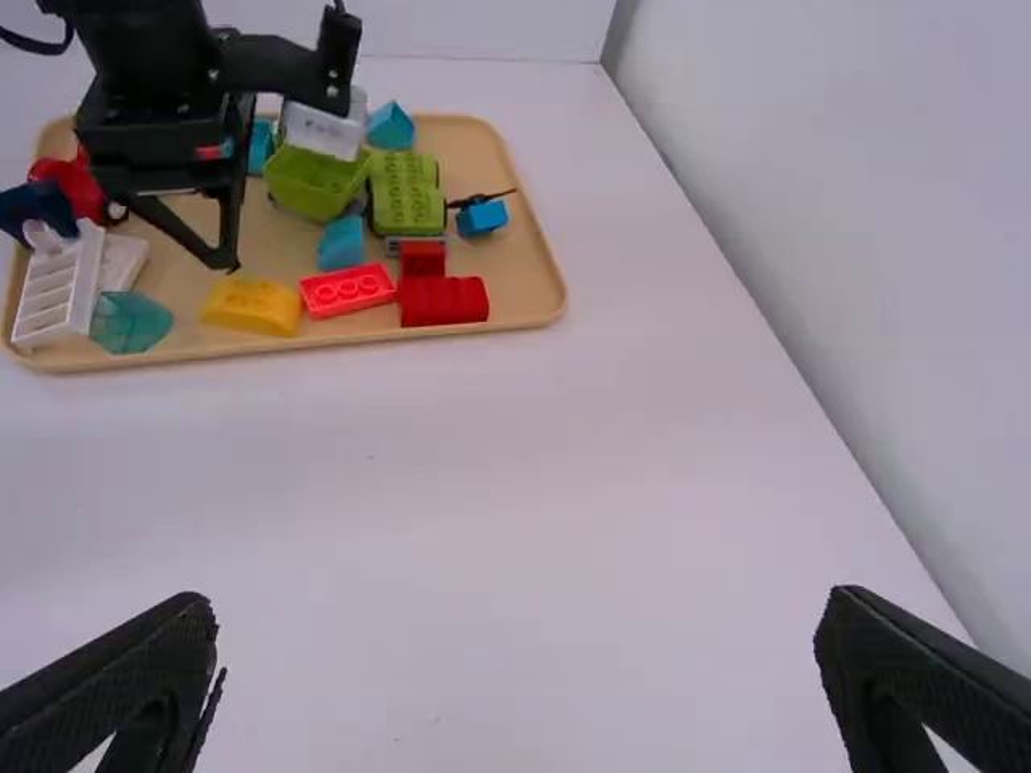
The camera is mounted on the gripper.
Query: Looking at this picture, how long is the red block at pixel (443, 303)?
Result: 0.063 meters
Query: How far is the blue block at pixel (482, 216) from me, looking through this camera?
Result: 0.502 meters
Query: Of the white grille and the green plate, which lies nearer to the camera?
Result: The white grille
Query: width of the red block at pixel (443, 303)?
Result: 0.034 meters
